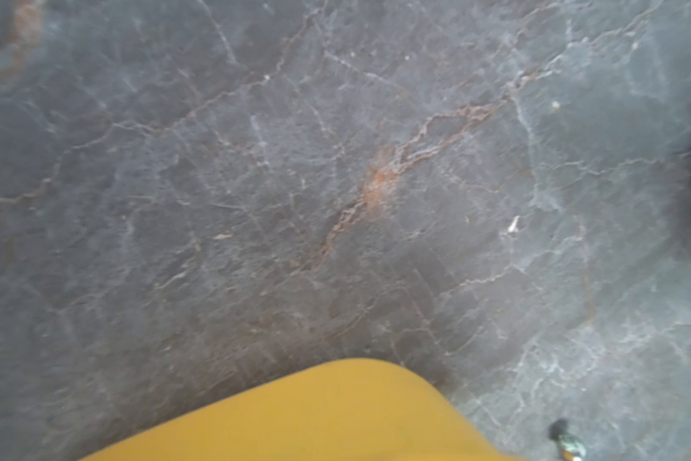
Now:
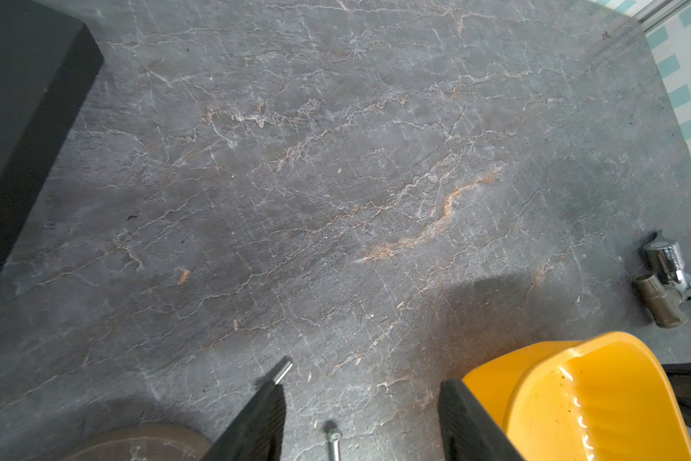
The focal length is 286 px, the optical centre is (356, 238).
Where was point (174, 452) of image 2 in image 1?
out of view
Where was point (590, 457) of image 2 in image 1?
out of view
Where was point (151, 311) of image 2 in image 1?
out of view
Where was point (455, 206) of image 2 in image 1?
[60, 5]
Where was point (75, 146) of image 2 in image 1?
out of view
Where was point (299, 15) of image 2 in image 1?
out of view
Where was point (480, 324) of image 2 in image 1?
[154, 331]
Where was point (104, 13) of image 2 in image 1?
out of view
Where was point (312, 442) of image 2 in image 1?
out of view
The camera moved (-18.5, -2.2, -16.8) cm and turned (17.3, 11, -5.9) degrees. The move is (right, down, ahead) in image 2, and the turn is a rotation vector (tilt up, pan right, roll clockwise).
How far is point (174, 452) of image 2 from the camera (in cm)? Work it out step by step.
Same point in image 1: out of view, so can't triangulate
Depth ≈ 12.9 cm
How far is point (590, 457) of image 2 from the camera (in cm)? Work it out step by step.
Same point in image 1: out of view, so can't triangulate
Depth ≈ 23.9 cm
